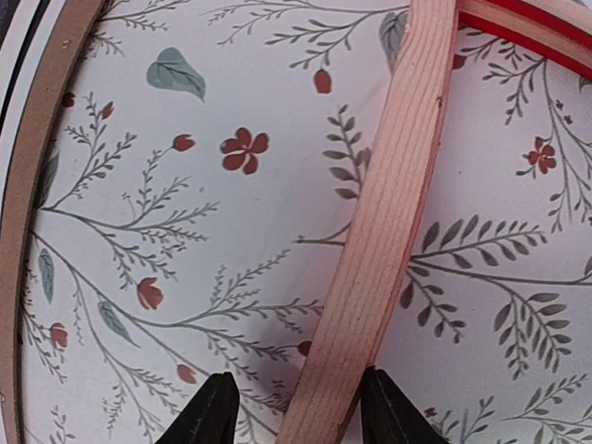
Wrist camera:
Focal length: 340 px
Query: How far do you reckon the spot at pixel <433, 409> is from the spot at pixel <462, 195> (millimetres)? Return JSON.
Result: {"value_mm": 72}
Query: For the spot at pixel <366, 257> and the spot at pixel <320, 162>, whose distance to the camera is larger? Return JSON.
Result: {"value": "spot at pixel <320, 162>"}
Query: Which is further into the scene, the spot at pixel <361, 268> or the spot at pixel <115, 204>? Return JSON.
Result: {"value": "spot at pixel <115, 204>"}
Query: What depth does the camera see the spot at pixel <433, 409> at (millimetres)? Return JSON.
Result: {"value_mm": 98}
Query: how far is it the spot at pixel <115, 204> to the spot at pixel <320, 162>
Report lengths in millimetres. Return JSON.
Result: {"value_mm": 78}
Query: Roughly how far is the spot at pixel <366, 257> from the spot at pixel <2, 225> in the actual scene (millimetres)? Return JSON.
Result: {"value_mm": 158}
